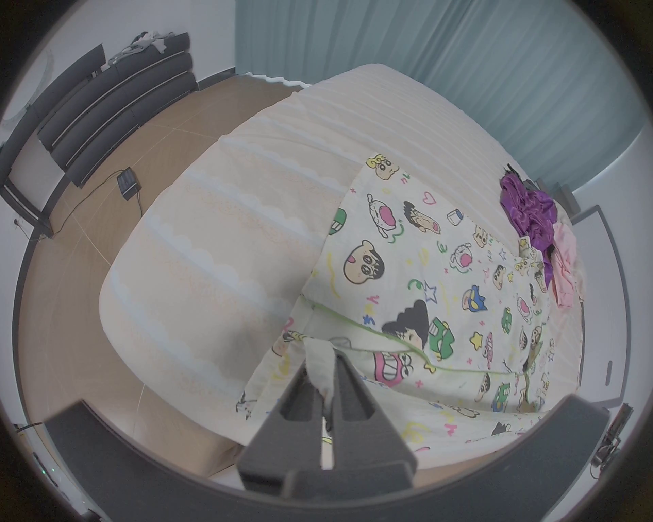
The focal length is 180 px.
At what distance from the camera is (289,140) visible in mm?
227

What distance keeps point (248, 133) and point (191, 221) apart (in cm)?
16.8

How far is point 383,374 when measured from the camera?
126mm

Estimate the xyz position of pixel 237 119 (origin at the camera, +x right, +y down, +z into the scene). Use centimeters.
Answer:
(-57.7, -93.1, 89.1)

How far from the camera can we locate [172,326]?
11.8 cm

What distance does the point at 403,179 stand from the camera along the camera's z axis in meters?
0.23

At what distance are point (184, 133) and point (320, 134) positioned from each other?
120.0cm

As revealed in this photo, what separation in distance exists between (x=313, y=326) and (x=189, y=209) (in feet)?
0.58

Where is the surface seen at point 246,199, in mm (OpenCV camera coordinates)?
(-86, -66, 177)

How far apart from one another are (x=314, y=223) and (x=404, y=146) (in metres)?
0.27

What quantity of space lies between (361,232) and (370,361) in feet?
0.42

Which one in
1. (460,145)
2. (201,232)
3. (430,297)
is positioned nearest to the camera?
(201,232)

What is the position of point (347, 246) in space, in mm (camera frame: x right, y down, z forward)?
(22, -14, 176)

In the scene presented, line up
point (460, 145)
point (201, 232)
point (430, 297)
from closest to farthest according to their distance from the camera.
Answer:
point (201, 232) < point (430, 297) < point (460, 145)

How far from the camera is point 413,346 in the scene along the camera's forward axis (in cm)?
13.3

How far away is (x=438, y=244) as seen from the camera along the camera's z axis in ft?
0.68

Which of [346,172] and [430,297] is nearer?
[430,297]

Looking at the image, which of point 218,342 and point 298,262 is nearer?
point 218,342

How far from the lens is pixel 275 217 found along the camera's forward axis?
176 millimetres

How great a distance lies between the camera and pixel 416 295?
0.526 feet

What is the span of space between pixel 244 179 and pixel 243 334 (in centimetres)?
16.9

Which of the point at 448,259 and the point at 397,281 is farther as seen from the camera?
the point at 448,259

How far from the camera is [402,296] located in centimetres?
16.1
